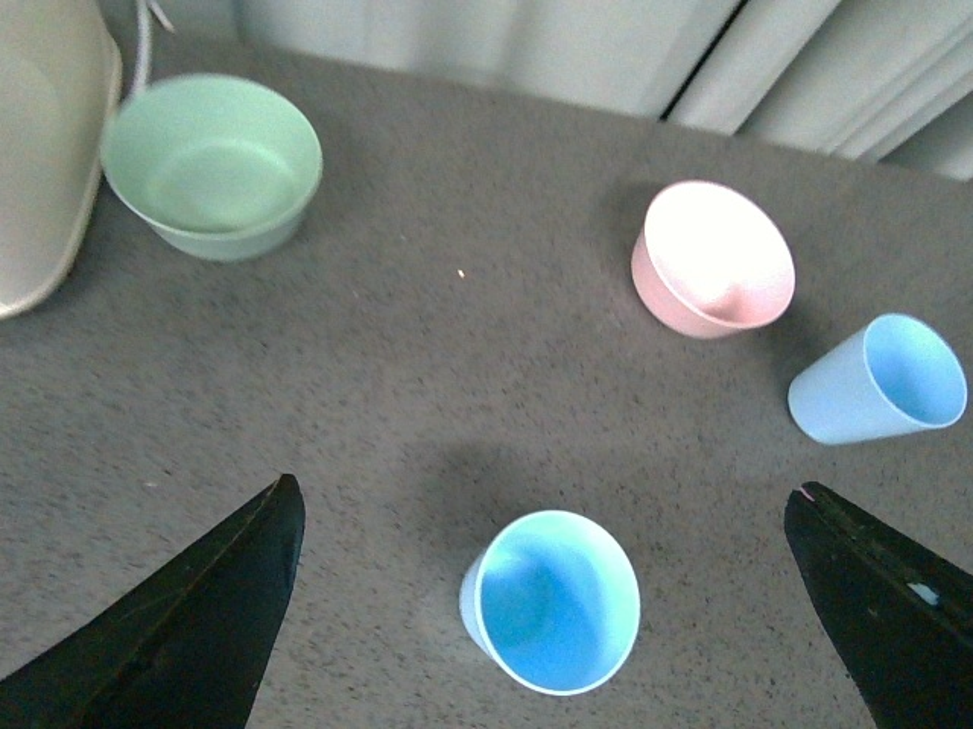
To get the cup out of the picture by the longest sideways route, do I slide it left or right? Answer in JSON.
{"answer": "left"}
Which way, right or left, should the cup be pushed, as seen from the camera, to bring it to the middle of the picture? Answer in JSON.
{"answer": "left"}
